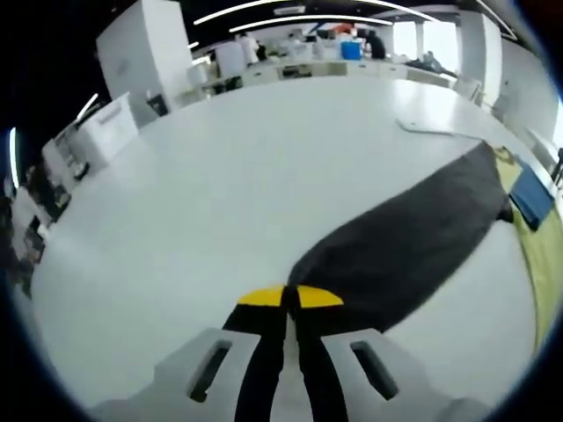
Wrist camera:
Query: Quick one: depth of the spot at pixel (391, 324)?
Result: 9.1 centimeters from the camera.
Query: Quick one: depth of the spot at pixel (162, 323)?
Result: 10.9 centimeters from the camera.
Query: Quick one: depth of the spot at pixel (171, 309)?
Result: 11.9 centimeters from the camera.
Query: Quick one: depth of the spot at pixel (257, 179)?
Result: 21.3 centimeters from the camera.
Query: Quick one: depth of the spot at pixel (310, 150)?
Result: 23.9 centimeters from the camera.
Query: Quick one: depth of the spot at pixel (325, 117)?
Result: 31.4 centimeters from the camera.
